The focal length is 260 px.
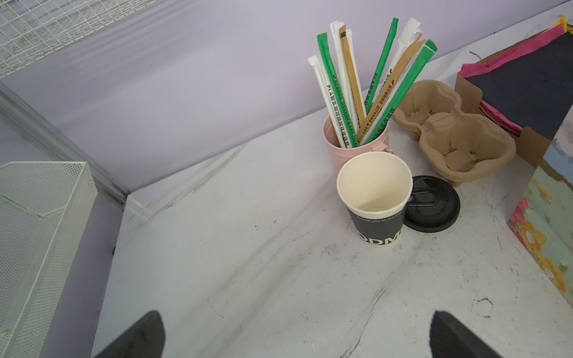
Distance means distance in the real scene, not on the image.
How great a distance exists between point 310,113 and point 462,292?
1.502 ft

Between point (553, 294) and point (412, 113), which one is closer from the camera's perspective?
point (553, 294)

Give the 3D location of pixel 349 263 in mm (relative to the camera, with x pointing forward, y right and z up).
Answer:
(378, 90, -113)

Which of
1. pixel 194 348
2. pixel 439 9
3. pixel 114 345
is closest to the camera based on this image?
pixel 114 345

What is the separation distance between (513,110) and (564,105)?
0.062 m

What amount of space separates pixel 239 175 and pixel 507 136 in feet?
1.503

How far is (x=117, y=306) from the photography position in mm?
472

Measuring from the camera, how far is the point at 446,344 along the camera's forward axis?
0.276 ft

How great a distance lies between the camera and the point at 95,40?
46.8 centimetres

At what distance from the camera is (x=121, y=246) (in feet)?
1.826

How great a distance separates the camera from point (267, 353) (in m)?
0.348

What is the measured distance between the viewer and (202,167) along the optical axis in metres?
0.622

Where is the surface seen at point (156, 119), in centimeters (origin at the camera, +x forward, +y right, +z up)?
(58.0, -27.4, 12.0)

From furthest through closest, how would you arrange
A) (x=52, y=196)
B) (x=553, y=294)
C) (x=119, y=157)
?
(x=119, y=157) → (x=52, y=196) → (x=553, y=294)

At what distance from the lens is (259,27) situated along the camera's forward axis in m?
0.496

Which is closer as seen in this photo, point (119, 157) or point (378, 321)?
point (378, 321)

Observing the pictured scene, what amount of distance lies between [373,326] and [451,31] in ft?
1.971

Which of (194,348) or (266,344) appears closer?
(266,344)

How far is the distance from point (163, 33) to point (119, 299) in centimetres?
44.0

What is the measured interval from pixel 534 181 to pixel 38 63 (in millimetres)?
741

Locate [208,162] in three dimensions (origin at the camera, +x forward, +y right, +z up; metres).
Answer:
(0.624, -0.180, 0.036)

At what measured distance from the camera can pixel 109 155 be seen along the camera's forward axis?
2.026 feet

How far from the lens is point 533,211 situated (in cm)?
28.4
